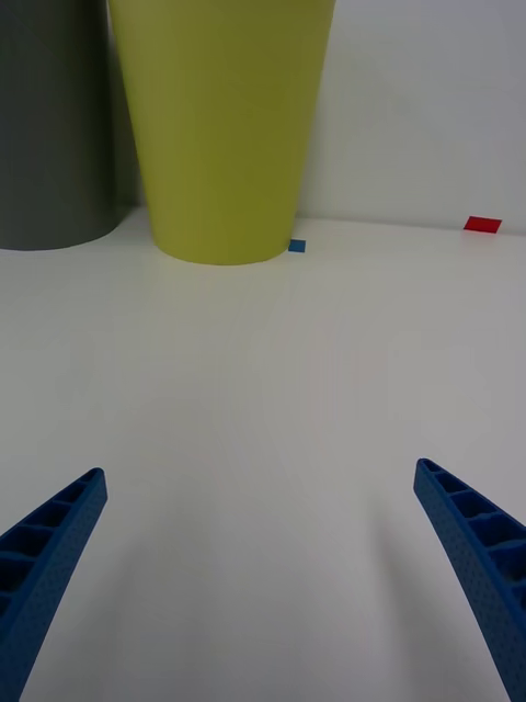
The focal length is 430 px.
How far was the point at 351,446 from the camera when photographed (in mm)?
245

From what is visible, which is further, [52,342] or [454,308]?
[454,308]

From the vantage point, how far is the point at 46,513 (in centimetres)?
12.2

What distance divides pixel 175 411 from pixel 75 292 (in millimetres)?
184

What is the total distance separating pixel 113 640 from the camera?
15.9cm

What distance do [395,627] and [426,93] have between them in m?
0.54

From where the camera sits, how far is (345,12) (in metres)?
0.45

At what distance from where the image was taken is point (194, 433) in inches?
9.75

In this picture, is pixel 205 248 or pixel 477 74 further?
pixel 477 74

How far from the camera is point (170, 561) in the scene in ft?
0.61

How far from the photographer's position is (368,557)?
191mm

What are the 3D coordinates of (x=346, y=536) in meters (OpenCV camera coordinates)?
(0.041, 0.085, 0.199)

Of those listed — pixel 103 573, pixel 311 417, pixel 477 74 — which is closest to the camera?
pixel 103 573

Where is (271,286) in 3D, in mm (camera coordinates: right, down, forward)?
(12, -63, 406)

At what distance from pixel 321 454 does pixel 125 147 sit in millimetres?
475

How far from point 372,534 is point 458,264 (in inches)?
14.74

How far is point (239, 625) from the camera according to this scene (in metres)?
0.17

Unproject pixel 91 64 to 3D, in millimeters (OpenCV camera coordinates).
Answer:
(-154, -267, 391)

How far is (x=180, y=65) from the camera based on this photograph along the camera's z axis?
0.33 metres

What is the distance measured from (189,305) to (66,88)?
0.23 metres

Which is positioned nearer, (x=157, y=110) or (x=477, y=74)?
(x=157, y=110)

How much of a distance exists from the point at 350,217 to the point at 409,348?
30.4cm

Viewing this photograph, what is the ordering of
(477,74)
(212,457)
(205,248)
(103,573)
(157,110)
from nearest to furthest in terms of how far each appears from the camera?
(103,573), (212,457), (157,110), (205,248), (477,74)
